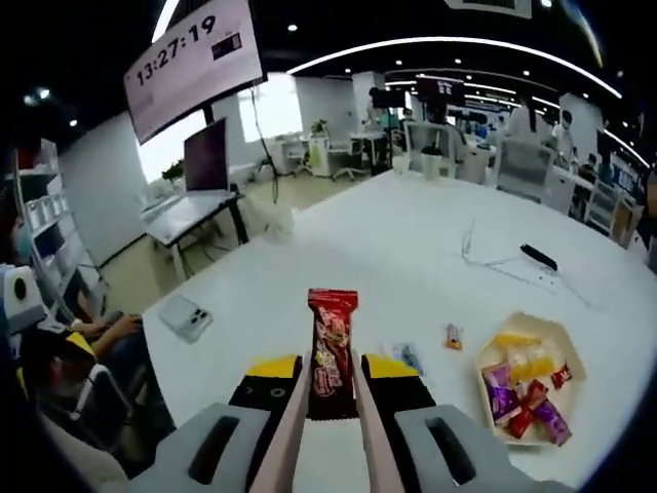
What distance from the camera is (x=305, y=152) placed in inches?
156.74

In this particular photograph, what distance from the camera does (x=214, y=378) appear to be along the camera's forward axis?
246 mm

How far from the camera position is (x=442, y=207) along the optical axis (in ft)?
1.979

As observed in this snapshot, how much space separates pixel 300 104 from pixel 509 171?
202.07 inches

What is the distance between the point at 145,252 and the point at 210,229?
1374 mm

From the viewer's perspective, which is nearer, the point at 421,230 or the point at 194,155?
the point at 421,230

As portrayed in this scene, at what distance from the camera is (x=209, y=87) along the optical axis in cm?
38.4

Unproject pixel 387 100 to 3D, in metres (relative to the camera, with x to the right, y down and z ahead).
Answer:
(0.952, -2.662, 2.974)

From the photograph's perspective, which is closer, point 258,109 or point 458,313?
point 458,313

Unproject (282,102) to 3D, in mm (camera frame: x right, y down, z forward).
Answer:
(-1195, -3686, 4226)

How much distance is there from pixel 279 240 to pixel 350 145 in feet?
10.834

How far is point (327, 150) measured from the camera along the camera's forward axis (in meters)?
3.434

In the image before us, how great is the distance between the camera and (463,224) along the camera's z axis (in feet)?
1.674

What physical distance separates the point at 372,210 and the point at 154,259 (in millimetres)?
3046

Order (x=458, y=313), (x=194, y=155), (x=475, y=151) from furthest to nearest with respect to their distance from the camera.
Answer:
(x=475, y=151)
(x=194, y=155)
(x=458, y=313)

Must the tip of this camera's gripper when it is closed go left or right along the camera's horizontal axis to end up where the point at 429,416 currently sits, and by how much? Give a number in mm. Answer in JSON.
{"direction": "right", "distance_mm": 21}

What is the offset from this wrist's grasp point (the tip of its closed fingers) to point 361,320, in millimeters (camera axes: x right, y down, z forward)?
(33, 45, 188)

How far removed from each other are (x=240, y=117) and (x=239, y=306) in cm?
493.3

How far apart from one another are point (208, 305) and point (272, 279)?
0.144 m

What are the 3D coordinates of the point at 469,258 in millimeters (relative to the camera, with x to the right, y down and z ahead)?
(291, 8, 396)

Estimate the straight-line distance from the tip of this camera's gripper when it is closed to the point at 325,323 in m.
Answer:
0.021

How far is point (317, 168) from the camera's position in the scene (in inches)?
151.15

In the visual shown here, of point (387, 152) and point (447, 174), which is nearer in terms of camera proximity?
point (447, 174)

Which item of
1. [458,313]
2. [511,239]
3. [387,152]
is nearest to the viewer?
[458,313]

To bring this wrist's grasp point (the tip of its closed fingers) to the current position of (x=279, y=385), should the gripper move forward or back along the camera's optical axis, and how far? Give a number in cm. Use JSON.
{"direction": "back", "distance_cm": 5.4}

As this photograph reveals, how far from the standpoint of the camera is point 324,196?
3025 mm

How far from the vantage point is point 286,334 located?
1.019 ft
